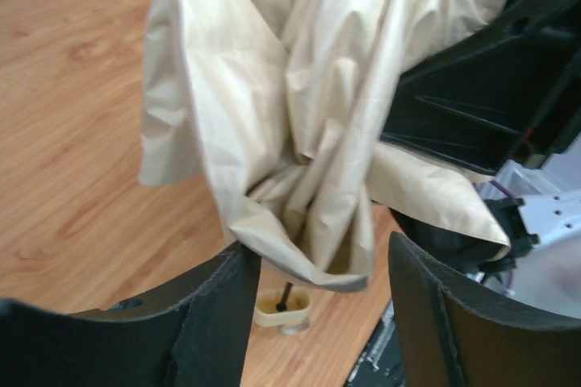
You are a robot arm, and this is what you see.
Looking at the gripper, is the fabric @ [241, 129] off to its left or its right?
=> left
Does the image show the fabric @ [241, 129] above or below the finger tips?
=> above
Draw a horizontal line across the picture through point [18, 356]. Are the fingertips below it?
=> no
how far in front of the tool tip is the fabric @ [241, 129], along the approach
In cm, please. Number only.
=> 1.4
